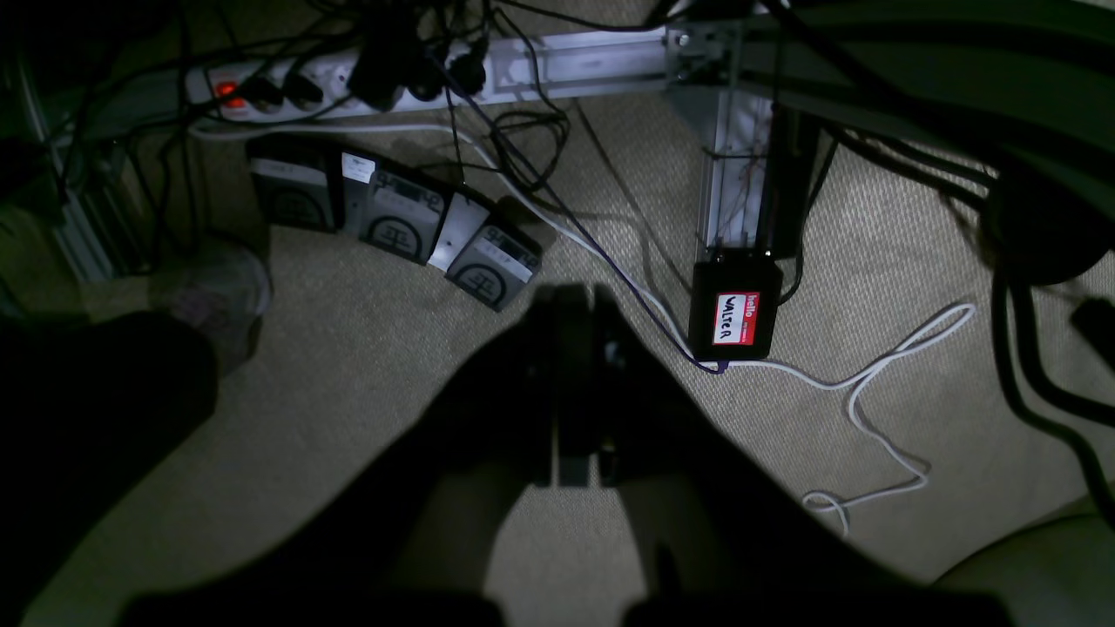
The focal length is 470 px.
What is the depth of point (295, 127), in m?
0.545
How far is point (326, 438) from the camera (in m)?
0.841
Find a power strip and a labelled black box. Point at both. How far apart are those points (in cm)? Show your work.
Power strip: at (287, 88), depth ~ 46.6 cm
Labelled black box: at (734, 316), depth ~ 57.5 cm
Offset in the image plane ~ 53.2 cm
Depth offset = 57.5 - 46.6 = 10.9 cm
Total distance = sqrt(offset in the image plane**2 + depth offset**2) = sqrt(53.2**2 + 10.9**2) = 54.3 cm
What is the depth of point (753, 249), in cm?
56.1
